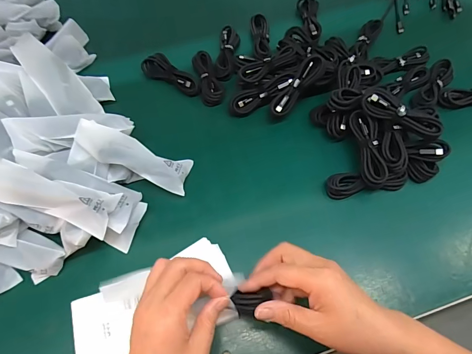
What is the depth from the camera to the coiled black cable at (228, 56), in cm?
54.8
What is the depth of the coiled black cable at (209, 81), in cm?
52.3
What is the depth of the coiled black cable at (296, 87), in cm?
47.0
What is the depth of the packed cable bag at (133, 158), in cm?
42.2
